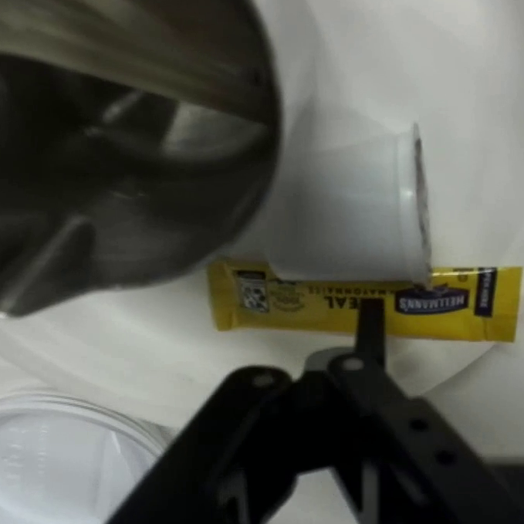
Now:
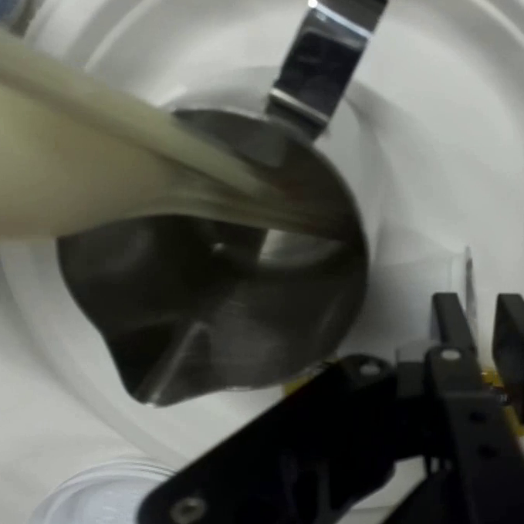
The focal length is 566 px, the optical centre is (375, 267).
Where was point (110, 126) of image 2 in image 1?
out of view
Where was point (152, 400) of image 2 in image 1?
[2, 309]
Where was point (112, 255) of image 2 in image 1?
out of view
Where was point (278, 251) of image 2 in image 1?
[188, 140]
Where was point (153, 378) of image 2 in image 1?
[3, 284]
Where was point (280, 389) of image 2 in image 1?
[204, 302]
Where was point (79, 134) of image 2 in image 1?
out of view
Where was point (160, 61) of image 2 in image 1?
out of view
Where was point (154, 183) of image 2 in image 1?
out of view
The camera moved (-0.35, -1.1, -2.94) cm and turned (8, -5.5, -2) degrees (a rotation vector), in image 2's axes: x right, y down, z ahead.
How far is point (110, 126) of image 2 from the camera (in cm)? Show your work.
Same point in image 1: out of view, so can't triangulate
Depth by eye ≈ 9.5 cm
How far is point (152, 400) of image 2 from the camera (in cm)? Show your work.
Same point in image 1: (2, 309)
Lens distortion: small
With the camera's turn undone = (2, 309) rotated by (-8, 5.5, 2) degrees = (67, 373)
Disparity in x = 67 - 152 = -85 px
Pixels from centre = 67 - 375 = -308 px
Depth = (focal length * move right - pixels from centre * move ahead) / disparity = (566 * (-0.35) - (-308) * (-2.94)) / (-85) = (-198.1 - 905.52) / (-85) = -1103.62 / (-85) = 13.0 cm
